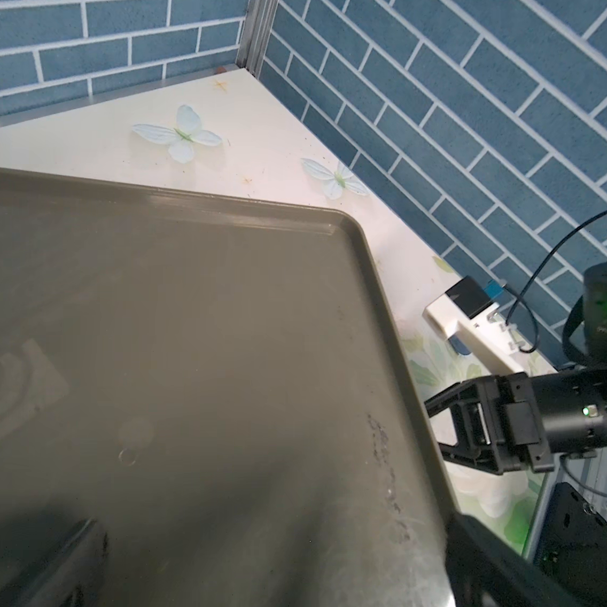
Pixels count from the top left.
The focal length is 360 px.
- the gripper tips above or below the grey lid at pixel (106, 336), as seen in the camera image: below
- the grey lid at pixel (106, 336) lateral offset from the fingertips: 58 mm to the left
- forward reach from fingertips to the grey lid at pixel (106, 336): 46 mm
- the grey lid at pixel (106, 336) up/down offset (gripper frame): 27 mm up
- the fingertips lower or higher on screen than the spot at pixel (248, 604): higher
